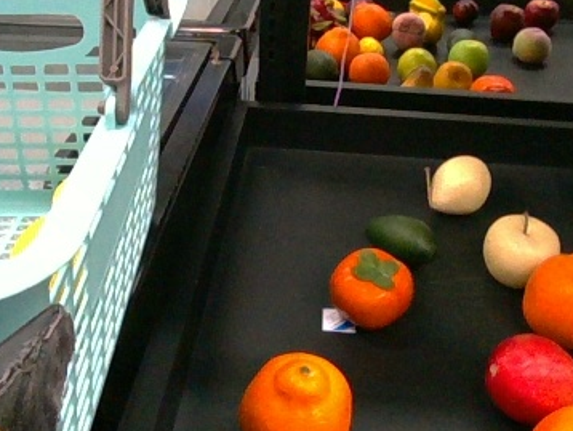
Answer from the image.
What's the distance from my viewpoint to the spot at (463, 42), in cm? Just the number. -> 132.0
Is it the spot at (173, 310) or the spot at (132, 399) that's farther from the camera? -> spot at (173, 310)
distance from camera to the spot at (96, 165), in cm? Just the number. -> 25.4
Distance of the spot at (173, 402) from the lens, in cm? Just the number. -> 55.2
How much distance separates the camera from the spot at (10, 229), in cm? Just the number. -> 53.1
